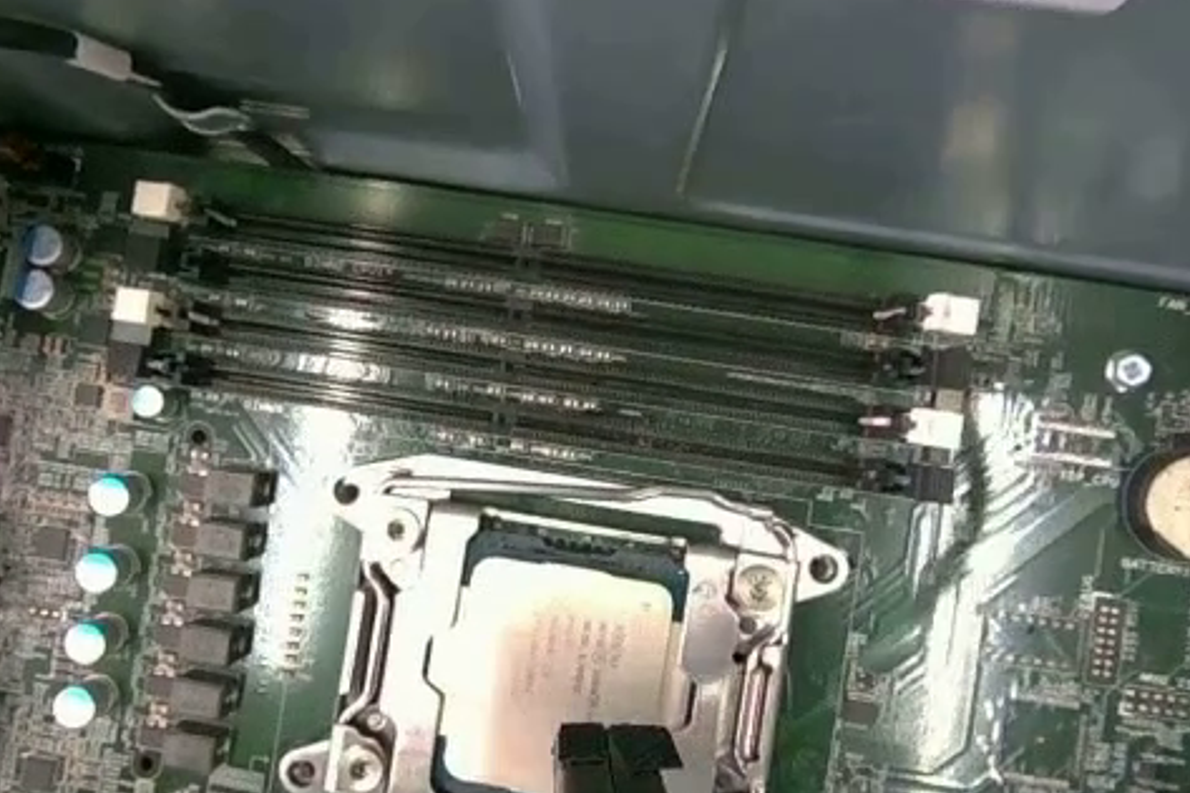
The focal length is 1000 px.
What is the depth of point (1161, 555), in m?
0.192
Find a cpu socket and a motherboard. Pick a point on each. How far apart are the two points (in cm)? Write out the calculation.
Cpu socket: at (532, 605), depth ≈ 19.1 cm
Motherboard: at (962, 547), depth ≈ 19.5 cm
Difference in the image plane ≈ 8.5 cm
Depth difference = 19.5 − 19.1 = 0.4 cm
Straight-line distance = √(difference in the image plane² + depth difference²) = √(8.5² + 0.4²) = 8.5 cm
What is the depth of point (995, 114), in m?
0.128
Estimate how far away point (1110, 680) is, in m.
0.192
